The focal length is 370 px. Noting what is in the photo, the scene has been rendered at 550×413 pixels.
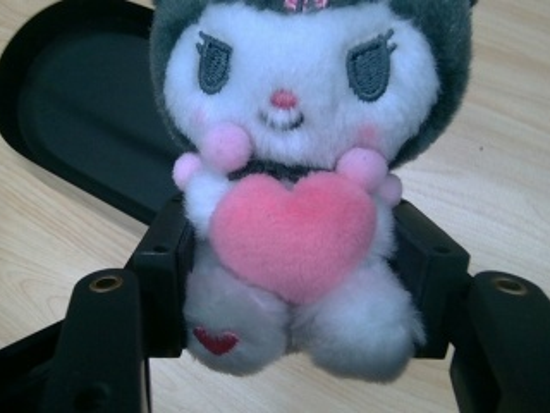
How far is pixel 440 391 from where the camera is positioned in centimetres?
24.4

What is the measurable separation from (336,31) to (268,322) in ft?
0.16

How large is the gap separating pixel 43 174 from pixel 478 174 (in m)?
0.34

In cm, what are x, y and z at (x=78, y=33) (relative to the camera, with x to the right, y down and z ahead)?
(-18.2, -15.9, 33.2)

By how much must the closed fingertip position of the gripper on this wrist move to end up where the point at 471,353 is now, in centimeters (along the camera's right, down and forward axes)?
(3.1, 1.8, -4.8)

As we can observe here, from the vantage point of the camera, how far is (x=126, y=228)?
291 mm

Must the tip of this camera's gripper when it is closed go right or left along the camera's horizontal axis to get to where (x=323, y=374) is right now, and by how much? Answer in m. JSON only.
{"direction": "right", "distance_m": 0.030}

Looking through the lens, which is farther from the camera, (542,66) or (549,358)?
(542,66)

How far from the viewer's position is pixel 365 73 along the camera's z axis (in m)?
0.06

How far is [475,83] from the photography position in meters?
0.28

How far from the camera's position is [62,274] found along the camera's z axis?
0.29 meters

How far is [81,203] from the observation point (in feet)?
0.98

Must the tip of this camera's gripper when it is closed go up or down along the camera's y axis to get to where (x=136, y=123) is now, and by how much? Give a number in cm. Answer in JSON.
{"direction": "up", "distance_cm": 7.6}

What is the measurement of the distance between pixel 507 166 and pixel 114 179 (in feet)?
0.97

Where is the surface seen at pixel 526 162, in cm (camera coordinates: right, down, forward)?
(17.5, -3.1, 26.9)

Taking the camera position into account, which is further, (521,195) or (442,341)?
(521,195)

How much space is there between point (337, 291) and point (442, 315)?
29 mm

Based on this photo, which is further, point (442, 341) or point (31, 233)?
point (31, 233)

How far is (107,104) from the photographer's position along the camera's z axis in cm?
31.4

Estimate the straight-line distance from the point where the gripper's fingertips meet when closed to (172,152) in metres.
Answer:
0.21

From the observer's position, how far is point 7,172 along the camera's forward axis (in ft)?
1.03

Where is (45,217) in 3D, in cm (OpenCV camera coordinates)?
(-19.2, 0.9, 30.1)

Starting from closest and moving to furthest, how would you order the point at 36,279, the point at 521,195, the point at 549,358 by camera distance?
the point at 549,358, the point at 521,195, the point at 36,279

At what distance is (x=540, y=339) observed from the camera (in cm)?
5.6

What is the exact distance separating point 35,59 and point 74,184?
13.6 cm

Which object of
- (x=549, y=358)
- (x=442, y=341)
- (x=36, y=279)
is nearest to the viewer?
(x=549, y=358)

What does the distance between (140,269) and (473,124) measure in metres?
0.28
